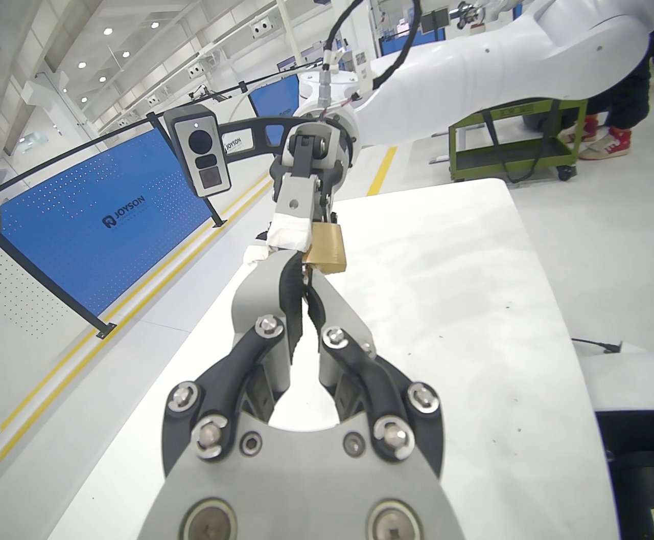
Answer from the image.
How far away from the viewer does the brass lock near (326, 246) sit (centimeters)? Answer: I'd estimate 14.1 cm.
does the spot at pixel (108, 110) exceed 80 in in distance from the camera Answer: Yes.
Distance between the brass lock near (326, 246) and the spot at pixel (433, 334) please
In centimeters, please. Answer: Roughly 25.9 cm in a straight line.
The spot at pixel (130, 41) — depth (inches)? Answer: Maybe 155.9 in.
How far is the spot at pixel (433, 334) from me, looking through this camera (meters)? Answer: It's roughly 0.323 m from the lens.
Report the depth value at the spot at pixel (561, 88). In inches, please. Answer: Roughly 9.2 in.
